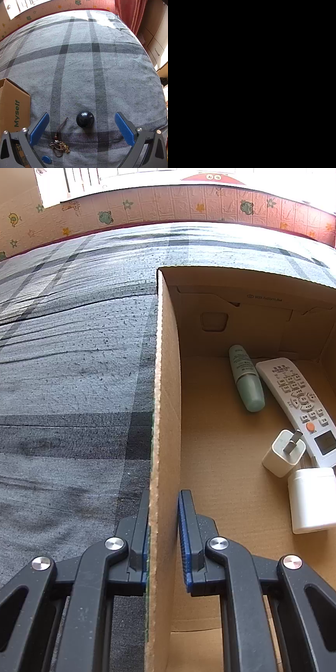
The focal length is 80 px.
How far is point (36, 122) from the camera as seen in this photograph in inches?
3.06

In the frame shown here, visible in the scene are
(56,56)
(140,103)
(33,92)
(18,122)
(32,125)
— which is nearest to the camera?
(32,125)

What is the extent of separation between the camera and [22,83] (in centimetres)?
22.1

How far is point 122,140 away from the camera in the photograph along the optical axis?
0.142m

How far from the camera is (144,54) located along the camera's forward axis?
24.7 centimetres

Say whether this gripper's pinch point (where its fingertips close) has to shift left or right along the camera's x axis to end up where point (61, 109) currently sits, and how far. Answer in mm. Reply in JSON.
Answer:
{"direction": "left", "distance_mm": 56}

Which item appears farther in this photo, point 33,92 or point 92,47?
point 92,47

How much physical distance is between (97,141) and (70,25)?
52.9 centimetres

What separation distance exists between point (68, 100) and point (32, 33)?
52.0 centimetres

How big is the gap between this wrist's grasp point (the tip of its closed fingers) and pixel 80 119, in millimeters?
31

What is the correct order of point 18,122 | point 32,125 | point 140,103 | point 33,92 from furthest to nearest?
point 33,92
point 140,103
point 18,122
point 32,125

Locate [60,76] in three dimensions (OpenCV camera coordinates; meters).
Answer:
(-0.068, -0.021, 0.224)

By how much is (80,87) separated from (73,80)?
2.8 centimetres

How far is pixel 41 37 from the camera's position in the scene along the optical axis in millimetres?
335

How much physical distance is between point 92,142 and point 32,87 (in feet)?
0.761

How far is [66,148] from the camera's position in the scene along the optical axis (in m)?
0.143

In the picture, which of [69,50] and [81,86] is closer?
[81,86]

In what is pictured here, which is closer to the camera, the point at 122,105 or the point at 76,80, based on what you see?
the point at 122,105

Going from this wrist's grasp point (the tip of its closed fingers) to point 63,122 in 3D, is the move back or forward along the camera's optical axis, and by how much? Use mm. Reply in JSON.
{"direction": "forward", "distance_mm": 45}

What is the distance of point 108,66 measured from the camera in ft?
0.764

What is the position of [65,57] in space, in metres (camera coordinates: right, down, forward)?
(-0.063, -0.091, 0.255)

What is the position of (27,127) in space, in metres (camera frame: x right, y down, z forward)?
(-0.154, 0.114, 0.152)

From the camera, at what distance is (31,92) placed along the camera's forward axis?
20.8cm

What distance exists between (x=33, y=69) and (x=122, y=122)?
0.301m

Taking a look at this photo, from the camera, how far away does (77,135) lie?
0.157 metres

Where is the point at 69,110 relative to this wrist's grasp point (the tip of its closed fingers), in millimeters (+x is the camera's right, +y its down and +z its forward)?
(-34, 19, 57)

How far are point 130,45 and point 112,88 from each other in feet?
0.751
